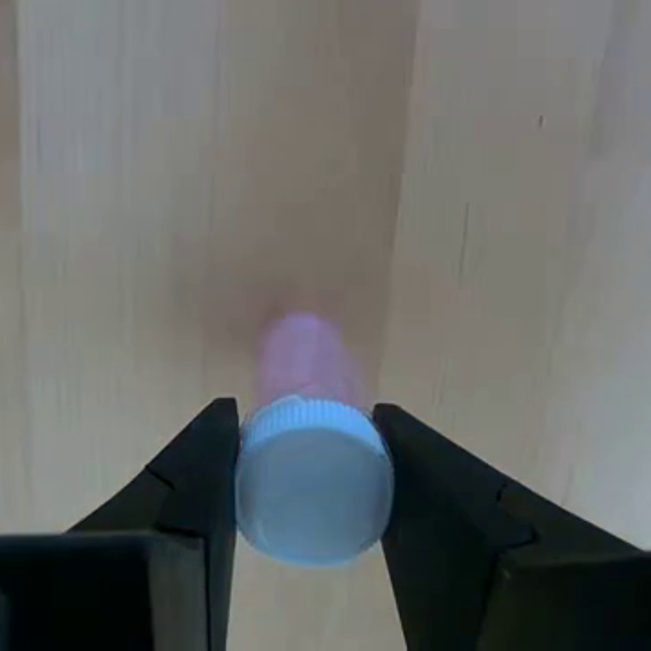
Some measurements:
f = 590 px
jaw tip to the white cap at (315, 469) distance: 2.2 cm.
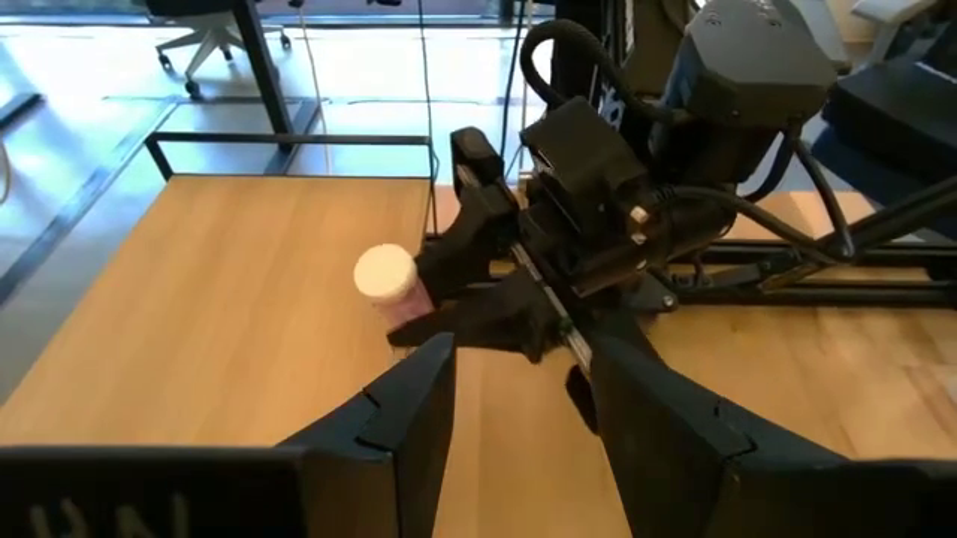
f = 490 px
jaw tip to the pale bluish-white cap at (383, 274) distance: 12.1 cm.
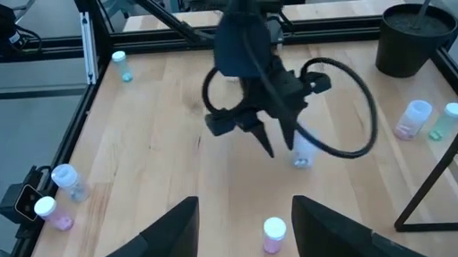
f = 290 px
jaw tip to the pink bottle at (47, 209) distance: 37.1 cm.
